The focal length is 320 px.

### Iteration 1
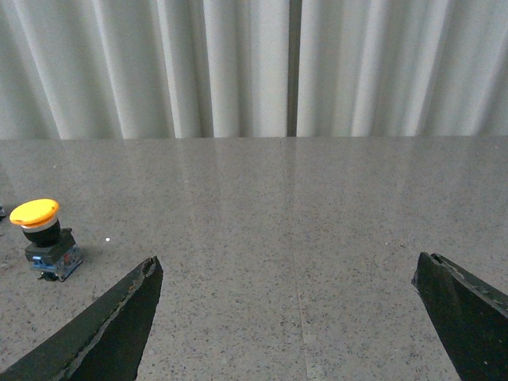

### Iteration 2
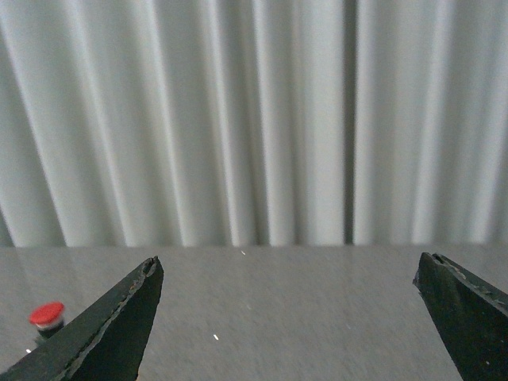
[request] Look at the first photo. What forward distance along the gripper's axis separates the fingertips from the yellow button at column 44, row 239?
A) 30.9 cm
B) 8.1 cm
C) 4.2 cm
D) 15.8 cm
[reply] D
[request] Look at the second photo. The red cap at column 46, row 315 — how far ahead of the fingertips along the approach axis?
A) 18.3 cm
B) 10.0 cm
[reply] A
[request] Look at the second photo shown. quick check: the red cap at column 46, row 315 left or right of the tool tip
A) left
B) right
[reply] A
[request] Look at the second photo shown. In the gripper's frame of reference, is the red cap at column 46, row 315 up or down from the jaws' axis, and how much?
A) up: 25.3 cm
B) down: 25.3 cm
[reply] B
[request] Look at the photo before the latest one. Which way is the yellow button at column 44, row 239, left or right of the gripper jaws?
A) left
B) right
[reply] A
